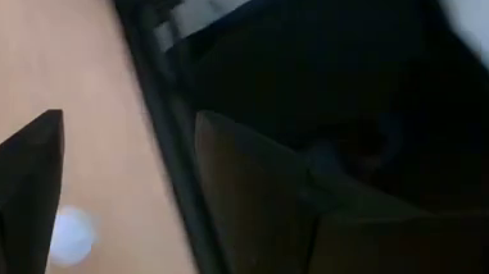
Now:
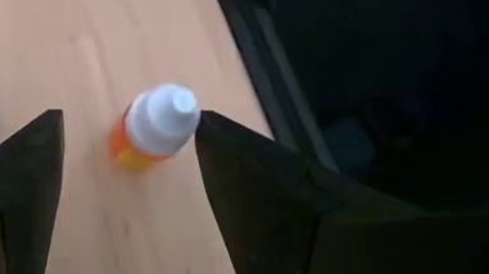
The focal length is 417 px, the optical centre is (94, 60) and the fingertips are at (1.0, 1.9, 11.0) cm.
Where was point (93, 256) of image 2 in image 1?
out of view
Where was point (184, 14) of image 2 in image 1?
[110, 110]
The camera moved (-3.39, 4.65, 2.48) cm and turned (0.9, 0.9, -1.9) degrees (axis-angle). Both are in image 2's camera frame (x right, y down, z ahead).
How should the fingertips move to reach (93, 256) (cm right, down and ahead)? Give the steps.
Match in image 1: out of view, so can't triangulate
Depth by eye ~ 12.8 cm
Right of the camera = (x - centre x) * depth / focal length = (93 - 94) * 12.8 / 417 = 0.0 cm
Down from the camera = (y - centre y) * depth / focal length = (256 - 60) * 12.8 / 417 = 6.0 cm
Offset = (right, down, depth) - fingertips = (0.0, 6.0, 12.8) - (1.0, 1.9, 11.0) = (-1.0, 4.1, 1.8) cm
Between the fingers? no
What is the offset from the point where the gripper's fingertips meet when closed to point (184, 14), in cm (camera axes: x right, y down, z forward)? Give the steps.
Match in image 1: (110, 110)
Lens distortion: small
With the camera's turn undone = (110, 110) rotated by (-0.9, -0.9, 1.9) degrees = (102, 117)
Disparity in y = 117 - 14 = 103 px
Pixels from centre = 117 - 60 = 57 px
Depth = (focal length * move down - pixels from centre * move ahead) / disparity = (417 * 4.65 - 57 * 2.48) / 103 = (1939.05 - 141.36) / 103 = 1797.69 / 103 = 17.5 cm
Right of the camera = (x - centre x) * depth / focal length = (184 - 94) * 17.5 / 417 = 3.8 cm
Down from the camera = (y - centre y) * depth / focal length = (14 - 60) * 17.5 / 417 = -1.9 cm
Offset = (right, down, depth) - fingertips = (3.8, -1.9, 17.5) - (1.0, 1.9, 11.0) = (2.8, -3.8, 6.5) cm
Between the fingers? no
